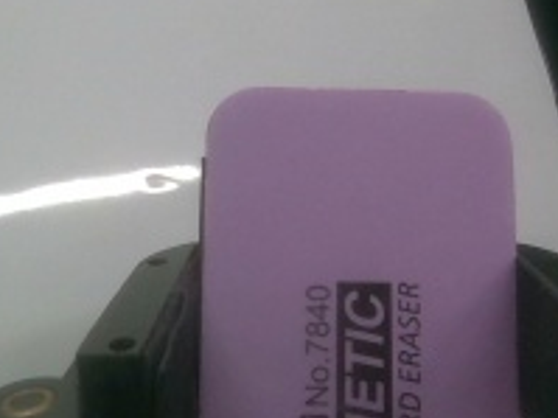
Measured from the camera, is point column 228, row 85 farther than the eraser located at column 360, row 338? Write 1 for yes and 0 for no.
Answer: 1
How far away from the viewer does point column 239, row 119 sit (centimetres)? Roughly is fine.
Answer: Somewhere near 9cm.
How far is the eraser located at column 360, row 338 to point column 486, row 130 (centimetres)? Roughly is fine.
Answer: I'd say 4cm.
